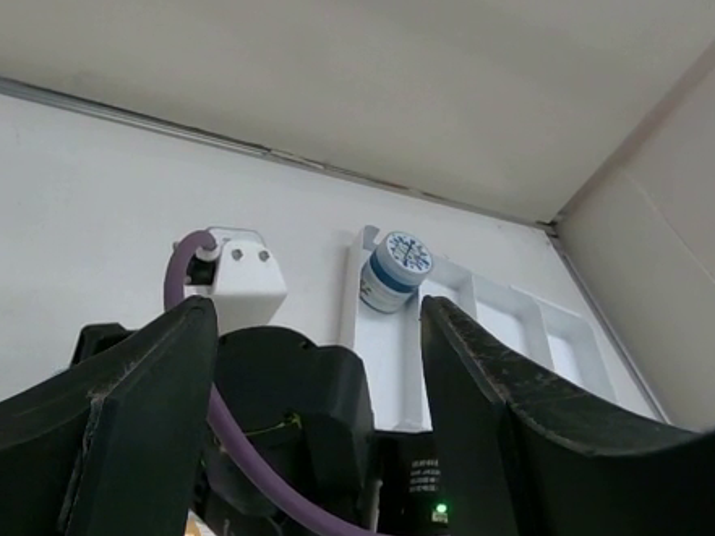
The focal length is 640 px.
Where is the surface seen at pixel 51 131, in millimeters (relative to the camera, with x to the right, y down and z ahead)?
(-325, -144, 655)

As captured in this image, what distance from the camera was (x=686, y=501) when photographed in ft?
0.14

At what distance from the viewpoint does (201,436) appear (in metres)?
0.13

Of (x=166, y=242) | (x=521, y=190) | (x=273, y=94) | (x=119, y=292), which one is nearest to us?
(x=119, y=292)

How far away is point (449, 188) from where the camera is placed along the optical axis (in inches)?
40.12

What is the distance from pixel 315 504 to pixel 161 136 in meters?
0.59

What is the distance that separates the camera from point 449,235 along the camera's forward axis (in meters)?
0.92

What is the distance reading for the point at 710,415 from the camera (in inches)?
34.86

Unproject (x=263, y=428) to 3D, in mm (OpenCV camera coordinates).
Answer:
(-33, 57, 226)

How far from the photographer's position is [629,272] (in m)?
1.03

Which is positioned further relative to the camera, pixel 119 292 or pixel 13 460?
pixel 119 292

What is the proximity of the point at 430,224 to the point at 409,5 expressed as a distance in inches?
12.05

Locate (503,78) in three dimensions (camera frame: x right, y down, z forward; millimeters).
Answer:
(202, -263, 872)

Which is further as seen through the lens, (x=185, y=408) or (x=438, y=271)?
(x=438, y=271)

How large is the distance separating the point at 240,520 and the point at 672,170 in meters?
0.93

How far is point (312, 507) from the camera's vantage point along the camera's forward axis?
0.24m

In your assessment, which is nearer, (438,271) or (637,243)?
(438,271)

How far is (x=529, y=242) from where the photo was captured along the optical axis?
1036 millimetres

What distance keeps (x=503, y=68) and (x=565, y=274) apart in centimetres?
35.2

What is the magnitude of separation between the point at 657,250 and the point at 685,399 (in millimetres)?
226

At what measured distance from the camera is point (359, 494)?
9.97 inches

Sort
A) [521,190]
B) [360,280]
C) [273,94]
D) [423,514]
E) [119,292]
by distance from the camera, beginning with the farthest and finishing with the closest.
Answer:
1. [521,190]
2. [273,94]
3. [360,280]
4. [119,292]
5. [423,514]

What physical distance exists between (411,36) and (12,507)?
79.5 centimetres
